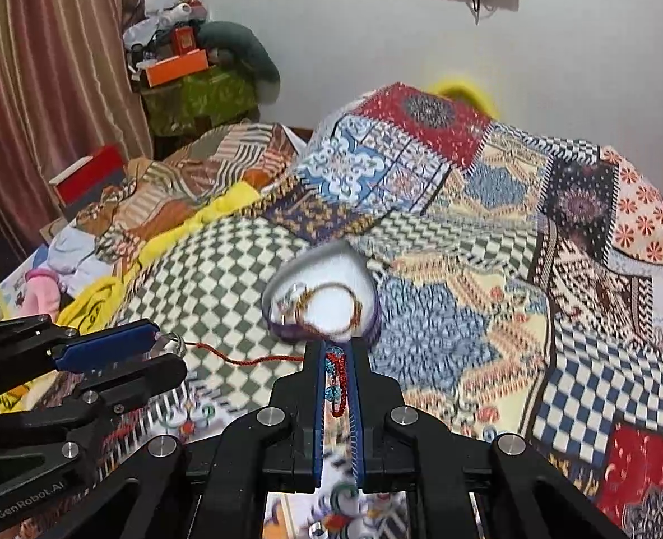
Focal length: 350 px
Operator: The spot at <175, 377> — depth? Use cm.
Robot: 14.1 cm
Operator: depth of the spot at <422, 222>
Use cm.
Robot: 45.4 cm
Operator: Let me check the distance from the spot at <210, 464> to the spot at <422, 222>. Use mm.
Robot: 431 mm
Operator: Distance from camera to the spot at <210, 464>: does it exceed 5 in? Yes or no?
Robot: no
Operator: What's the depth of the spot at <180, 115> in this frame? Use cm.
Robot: 138.1 cm
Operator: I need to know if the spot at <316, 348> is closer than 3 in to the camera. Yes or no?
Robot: no
